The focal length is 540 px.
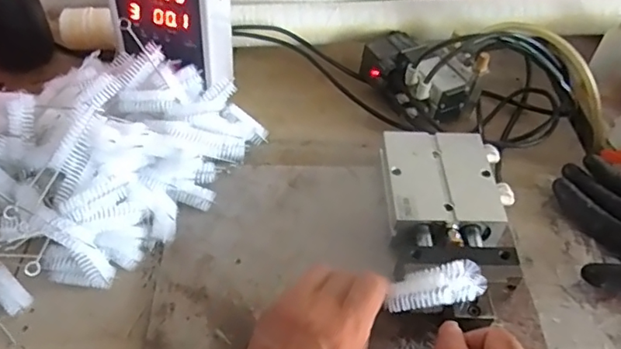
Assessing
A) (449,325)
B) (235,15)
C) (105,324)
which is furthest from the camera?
(235,15)

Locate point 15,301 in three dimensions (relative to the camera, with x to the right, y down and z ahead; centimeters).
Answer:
(-24.0, 10.3, 44.1)

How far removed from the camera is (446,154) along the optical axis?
523 millimetres

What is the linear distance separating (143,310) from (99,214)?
0.286ft

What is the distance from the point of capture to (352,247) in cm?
48.7

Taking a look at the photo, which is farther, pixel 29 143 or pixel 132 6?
pixel 132 6

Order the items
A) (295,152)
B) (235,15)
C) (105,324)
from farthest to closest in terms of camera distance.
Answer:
(235,15) > (295,152) > (105,324)

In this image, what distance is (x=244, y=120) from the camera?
576 mm

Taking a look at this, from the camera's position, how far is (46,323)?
0.441 meters

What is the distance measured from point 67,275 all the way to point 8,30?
33.8cm

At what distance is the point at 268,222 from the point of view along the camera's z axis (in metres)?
0.504

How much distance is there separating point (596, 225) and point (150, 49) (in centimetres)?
45.9

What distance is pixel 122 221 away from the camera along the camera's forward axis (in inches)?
18.08

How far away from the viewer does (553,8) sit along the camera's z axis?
63.4 centimetres

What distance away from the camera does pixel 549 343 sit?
0.447 m

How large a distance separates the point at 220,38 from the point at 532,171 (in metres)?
0.360

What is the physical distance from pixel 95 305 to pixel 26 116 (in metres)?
0.171

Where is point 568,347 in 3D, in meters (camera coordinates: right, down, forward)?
(0.212, 0.142, 0.446)

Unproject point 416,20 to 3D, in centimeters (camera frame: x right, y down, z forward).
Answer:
(12.7, -18.4, 65.0)

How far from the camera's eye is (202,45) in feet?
1.788

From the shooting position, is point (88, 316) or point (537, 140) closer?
point (88, 316)

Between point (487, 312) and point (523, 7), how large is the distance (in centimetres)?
39.7
